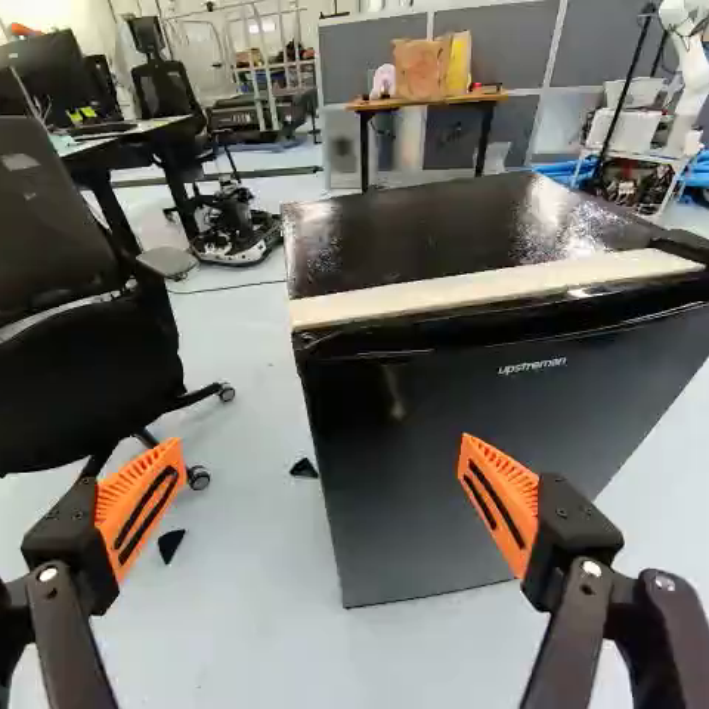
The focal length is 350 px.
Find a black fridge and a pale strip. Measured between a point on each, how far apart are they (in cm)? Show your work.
Black fridge: at (562, 372), depth ≈ 36.5 cm
Pale strip: at (613, 266), depth ≈ 35.2 cm
Gap across the image ≈ 11.7 cm
Depth gap = 36.5 − 35.2 = 1.3 cm
Distance = √(gap across the image² + depth gap²) = √(11.7² + 1.3²) = 11.8 cm
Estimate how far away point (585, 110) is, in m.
2.505
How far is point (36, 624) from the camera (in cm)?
9.0
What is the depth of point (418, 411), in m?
0.377
